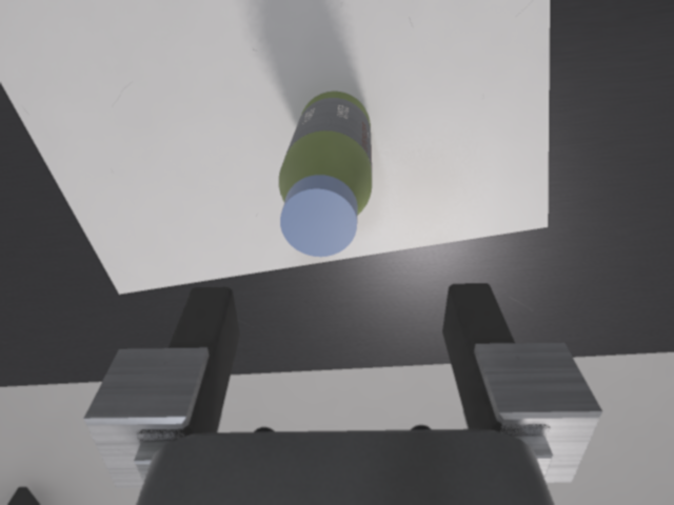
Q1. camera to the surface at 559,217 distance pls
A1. 314 mm.

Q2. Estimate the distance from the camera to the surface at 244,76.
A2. 276 mm.

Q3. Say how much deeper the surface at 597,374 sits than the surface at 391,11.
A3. 1335 mm.

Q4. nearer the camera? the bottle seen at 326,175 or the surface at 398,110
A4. The bottle seen at 326,175.

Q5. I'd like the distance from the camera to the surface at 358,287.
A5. 352 mm.

